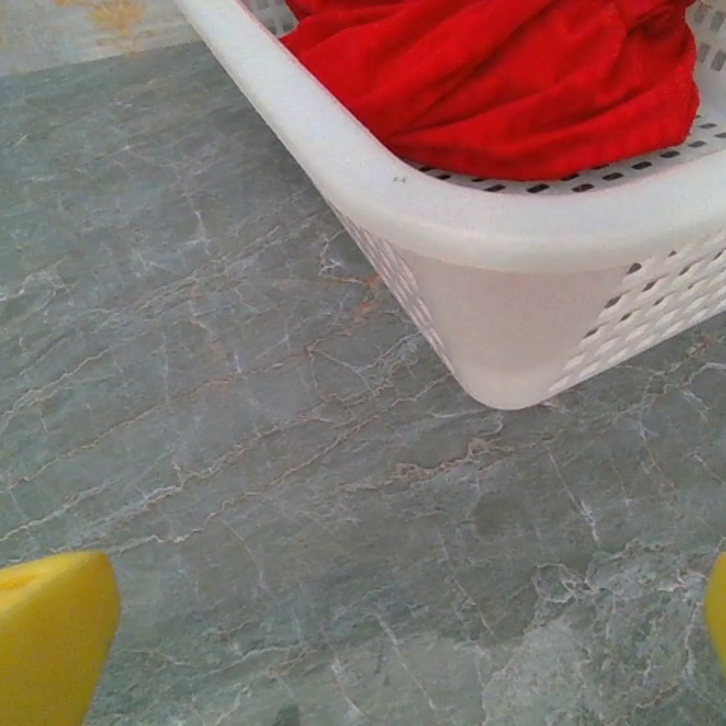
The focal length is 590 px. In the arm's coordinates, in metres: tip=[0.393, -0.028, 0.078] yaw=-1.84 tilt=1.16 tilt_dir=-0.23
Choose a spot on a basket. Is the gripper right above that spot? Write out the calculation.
Basket: at (610, 288)
Going straight down, the gripper lands at: (434, 674)
Offset right in the image ≈ 0.044 m
Offset up in the image ≈ 0.060 m
Image right, in the arm's axes = (cos(yaw), sin(yaw)) = (cos(-1.84), sin(-1.84)) = (-0.266, -0.964)
Image up, in the arm's axes = (-sin(yaw), cos(yaw)) = (0.964, -0.266)
Move = offset right × image right + offset up × image up = 0.044 × (-0.266, -0.964) + 0.060 × (0.964, -0.266) = (0.046, -0.058) m
Target = tip + move = (0.393, -0.028) + (0.046, -0.058) = (0.439, -0.086) m
Distance to move = √(0.046² + (-0.058)²) = 0.074 m
Lined up (within 0.02 m)? 0.074 ≥ 0.02, so no
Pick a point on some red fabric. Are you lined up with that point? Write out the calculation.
Red fabric: at (499, 89)
Going straight down, the gripper lands at: (434, 674)
Offset right in the image ≈ 0.032 m
Offset up in the image ≈ 0.189 m
Image right, in the arm's axes = (cos(yaw), sin(yaw)) = (cos(-1.84), sin(-1.84)) = (-0.266, -0.964)
Image up, in the arm's axes = (-sin(yaw), cos(yaw)) = (0.964, -0.266)
Move = offset right × image right + offset up × image up = 0.032 × (-0.266, -0.964) + 0.189 × (0.964, -0.266) = (0.174, -0.081) m
Target = tip + move = (0.393, -0.028) + (0.174, -0.081) = (0.567, -0.109) m
Distance to move = √(0.174² + (-0.081)²) = 0.192 m
Lined up (within 0.02 m)? 0.192 ≥ 0.02, so no
